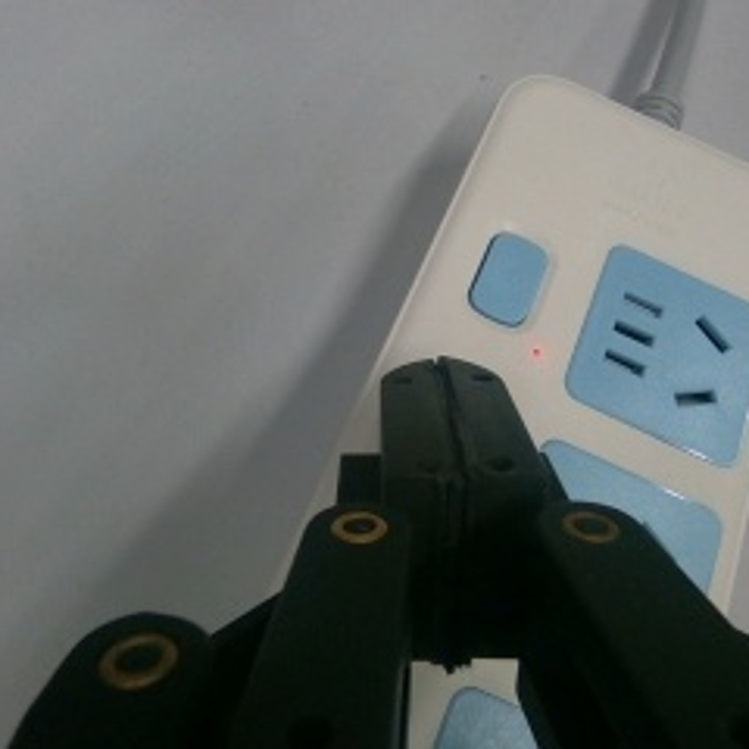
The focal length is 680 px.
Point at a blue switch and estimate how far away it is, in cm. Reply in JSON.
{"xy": [504, 288], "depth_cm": 12.6}
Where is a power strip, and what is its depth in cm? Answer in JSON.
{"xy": [610, 276], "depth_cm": 12.9}
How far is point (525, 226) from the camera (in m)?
0.13
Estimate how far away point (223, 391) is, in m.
0.14
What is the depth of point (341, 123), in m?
0.17
